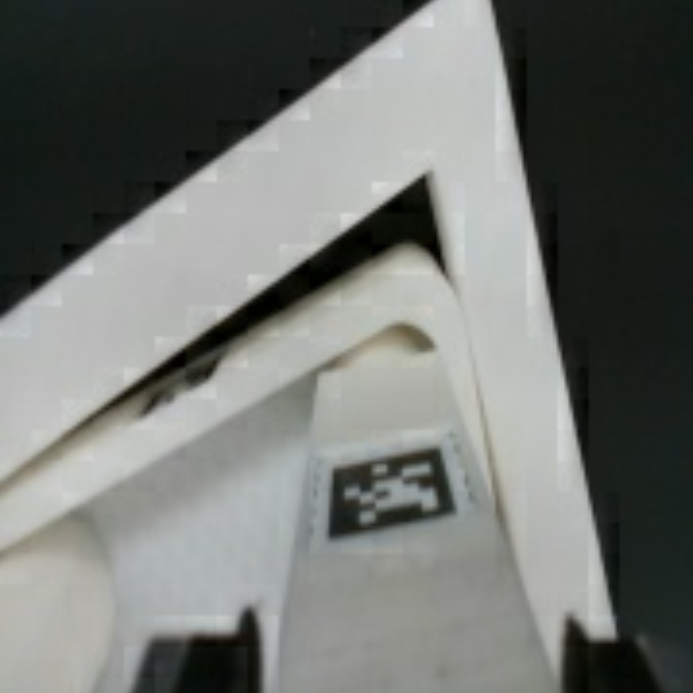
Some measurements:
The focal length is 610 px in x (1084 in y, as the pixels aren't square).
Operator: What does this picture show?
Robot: It shows a close view of pale, nested parts, one carrying a printed marker, seen from above a gripper's dark fingertips.
Operator: Given 4 inches, is pixel (214,617) nearer the camera than that?
Robot: no
Operator: Which is at less depth: the point located at (590,191) or pixel (334,412)?
Robot: pixel (334,412)
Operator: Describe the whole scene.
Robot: A white, angular frame comes to a corner against a very dark background, with a white piece that has a rounded corner nested inside it. A pale slab bearing a black and white patterned marker lies within, and dark gripper fingertips show at the bottom edge.
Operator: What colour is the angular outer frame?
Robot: The angular outer frame is white.
Operator: How far away does pixel (241,60) sit from the point where this was shot? [inches]
Robot: 7 inches
Operator: What distance separates pixel (501,489) from the point located at (590,191)? [inches]
Robot: 2 inches
